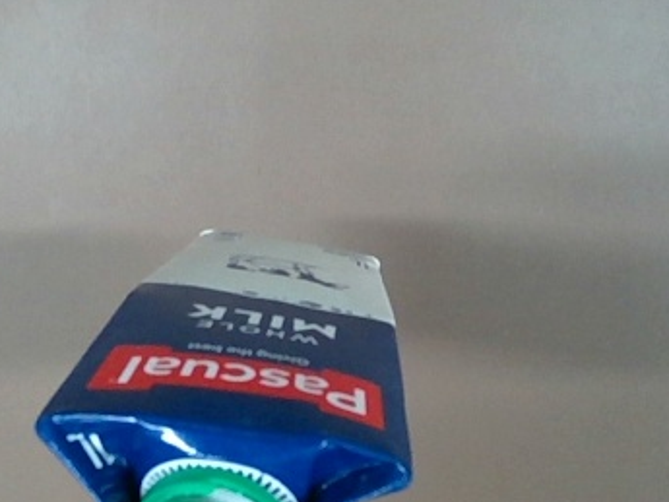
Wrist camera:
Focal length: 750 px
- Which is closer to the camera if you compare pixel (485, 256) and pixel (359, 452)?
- pixel (359, 452)
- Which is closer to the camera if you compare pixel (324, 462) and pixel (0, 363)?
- pixel (324, 462)
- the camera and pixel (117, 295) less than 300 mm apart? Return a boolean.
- false
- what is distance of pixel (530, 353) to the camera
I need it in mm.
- 528 mm
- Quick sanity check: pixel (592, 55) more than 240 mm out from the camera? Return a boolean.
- true
